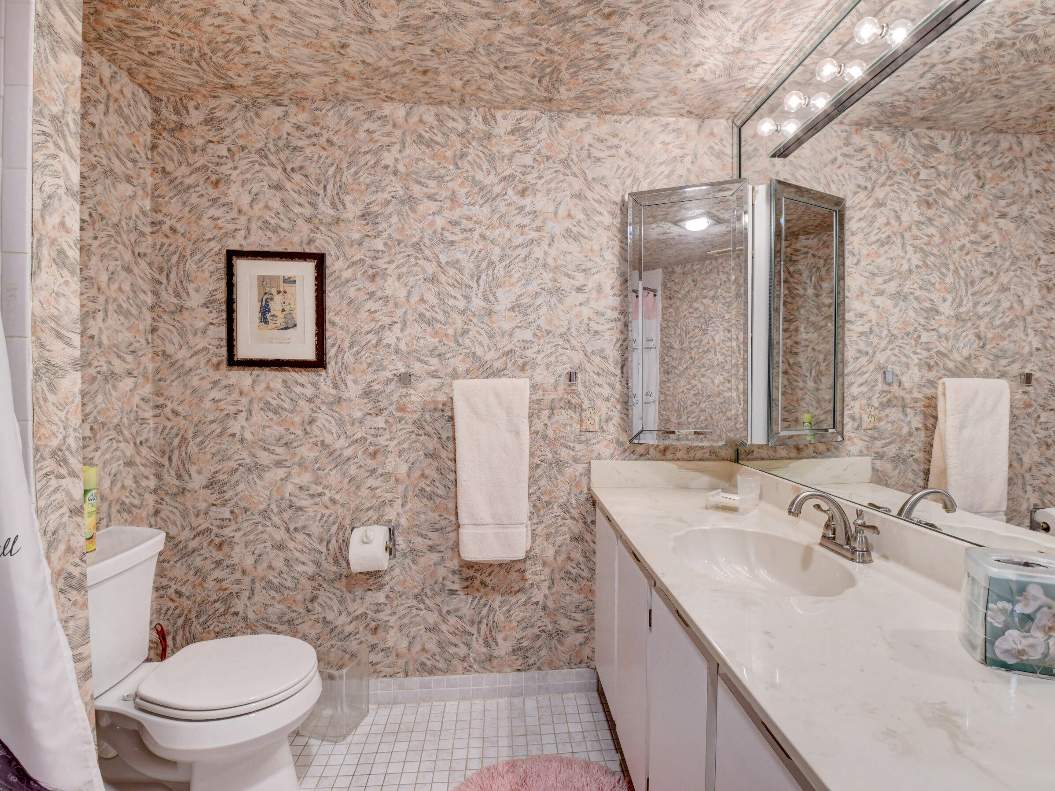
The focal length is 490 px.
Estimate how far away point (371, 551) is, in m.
1.77
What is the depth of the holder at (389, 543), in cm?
183.8
